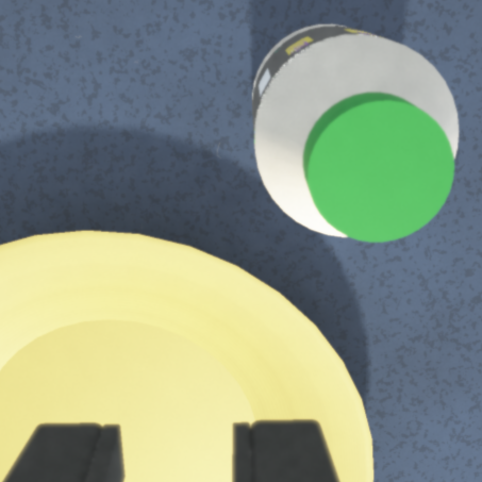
The vertical component of the bottle at (x=353, y=133)'s offset from the gripper axis, in the wrist image, is 35 millimetres up.
The left/right displacement of the bottle at (x=353, y=133) relative to the tool tip is 32 millimetres to the right.
Straight-line range from the fingertips to the plate at (x=94, y=360): 185 millimetres.
The distance from the fingertips to the spot at pixel (x=355, y=326) is 184 millimetres.
